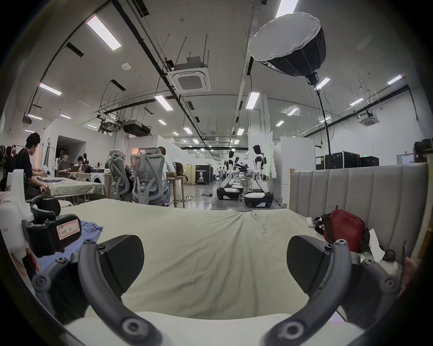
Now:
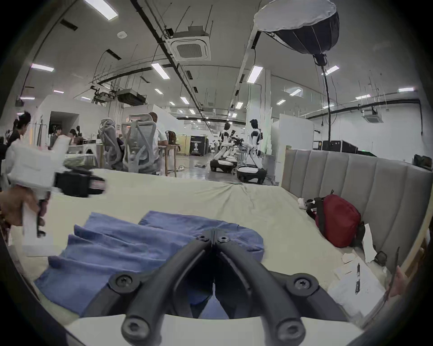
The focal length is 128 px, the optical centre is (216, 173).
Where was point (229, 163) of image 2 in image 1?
[235, 190]
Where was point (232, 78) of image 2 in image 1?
[232, 105]
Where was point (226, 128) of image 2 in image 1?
[230, 155]
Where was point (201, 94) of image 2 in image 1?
[203, 124]
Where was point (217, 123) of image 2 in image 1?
[221, 151]
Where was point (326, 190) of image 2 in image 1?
[331, 206]
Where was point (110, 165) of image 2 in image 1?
[119, 195]
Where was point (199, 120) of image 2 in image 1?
[202, 149]
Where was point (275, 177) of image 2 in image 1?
[282, 199]
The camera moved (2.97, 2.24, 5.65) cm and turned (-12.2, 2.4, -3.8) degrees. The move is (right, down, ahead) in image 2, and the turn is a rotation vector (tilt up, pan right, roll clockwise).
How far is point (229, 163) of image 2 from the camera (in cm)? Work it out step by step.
In image 1: (235, 190)
Lens distortion: small
With the camera's turn undone = (235, 190) rotated by (12.2, -2.4, 3.8) degrees = (229, 164)
Parallax in y = 164 − 163 = 1 px, too small to triangulate
Depth by eye ≈ 385.5 cm
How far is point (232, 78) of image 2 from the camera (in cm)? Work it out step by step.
In image 1: (232, 105)
Lens distortion: too large to triangulate
Depth by eye ≈ 545.9 cm
